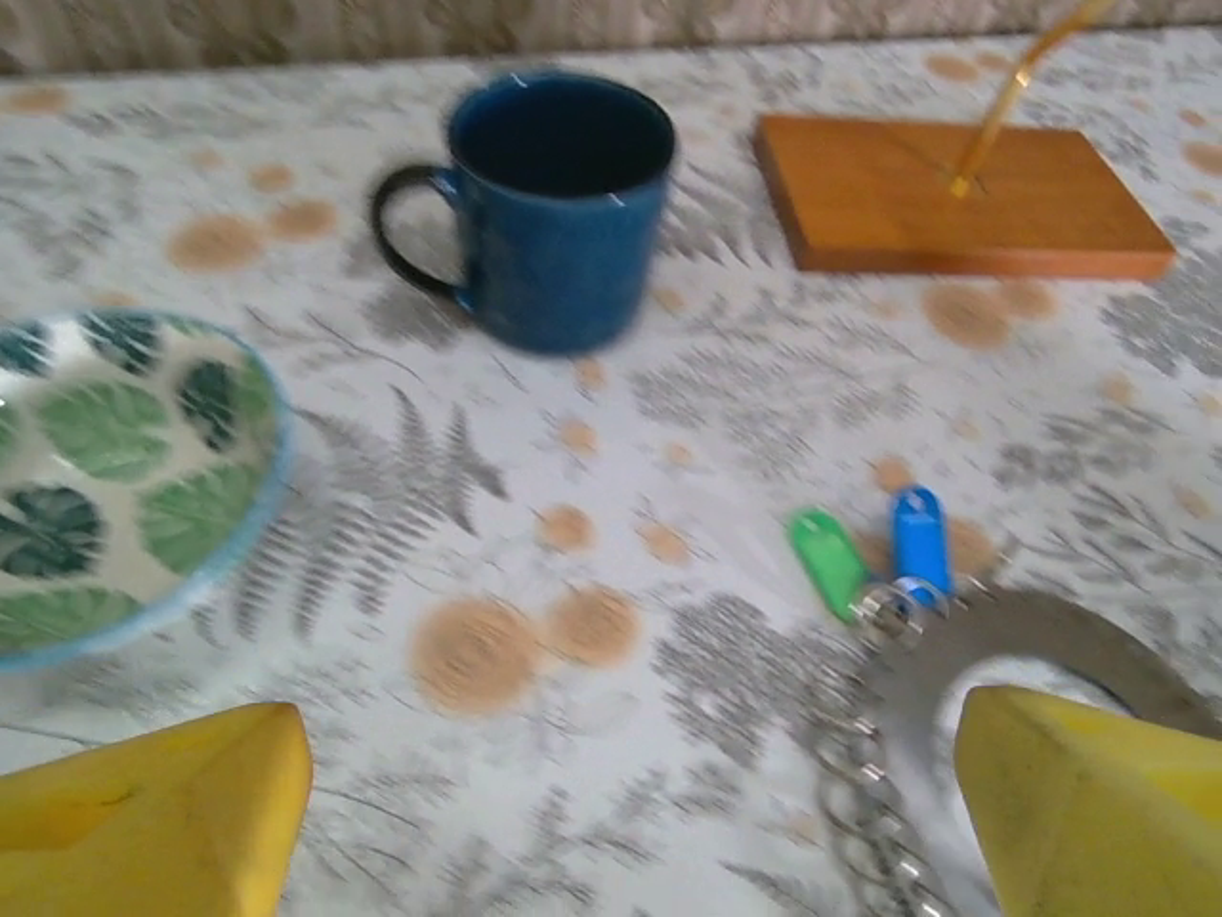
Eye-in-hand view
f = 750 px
Q1. Which side of the frame, left or right, holds the leaf-patterned bowl at (142, 419)?
A1. Left

Q2. Which way should I slide the picture under the crop box to centre the green tag at (833, 564), left or right?
A2. Left

